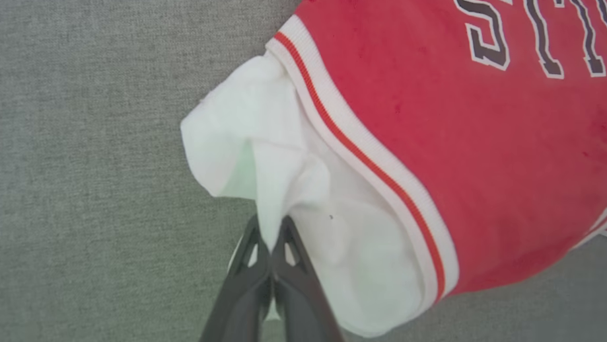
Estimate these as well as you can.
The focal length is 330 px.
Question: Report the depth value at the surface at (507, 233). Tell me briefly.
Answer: Around 13.4 centimeters.

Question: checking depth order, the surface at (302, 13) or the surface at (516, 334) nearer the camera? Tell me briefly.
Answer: The surface at (302, 13).

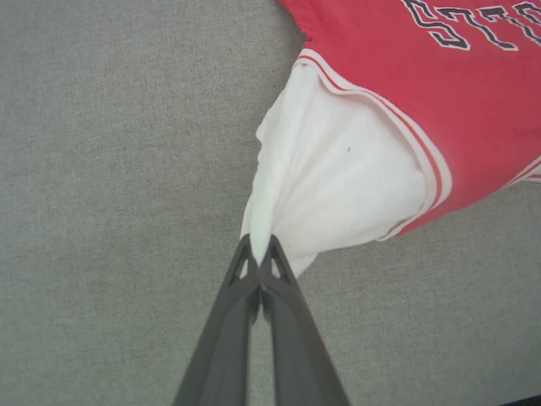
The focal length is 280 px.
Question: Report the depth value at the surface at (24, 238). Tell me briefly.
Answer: Around 20.0 centimeters.

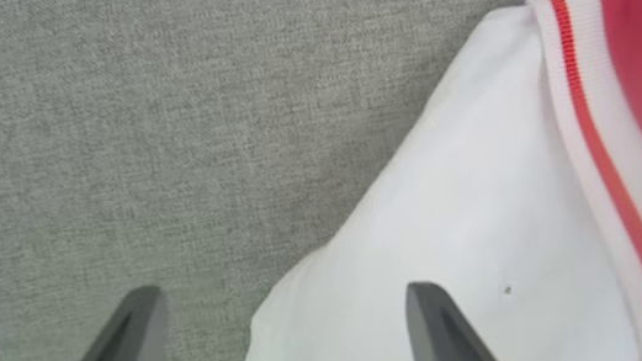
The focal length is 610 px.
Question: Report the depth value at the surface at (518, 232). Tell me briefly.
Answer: Around 13.2 centimeters.

